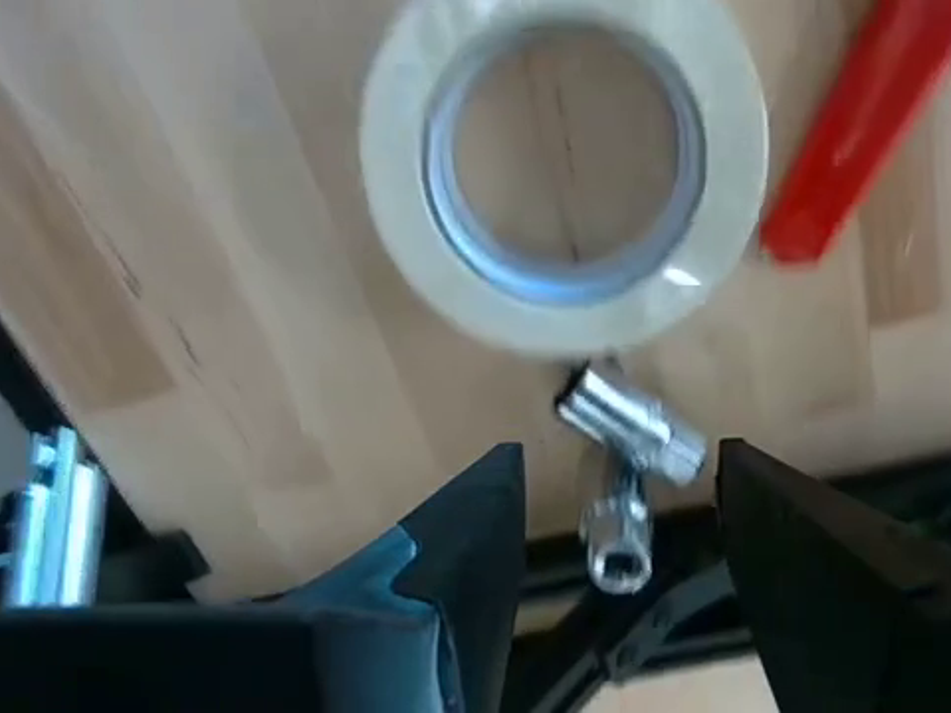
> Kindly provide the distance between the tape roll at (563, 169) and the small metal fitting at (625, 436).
~9.8 centimetres
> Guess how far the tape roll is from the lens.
~21.7 centimetres
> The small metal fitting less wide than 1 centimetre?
No
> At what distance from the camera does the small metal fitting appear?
~23.8 centimetres
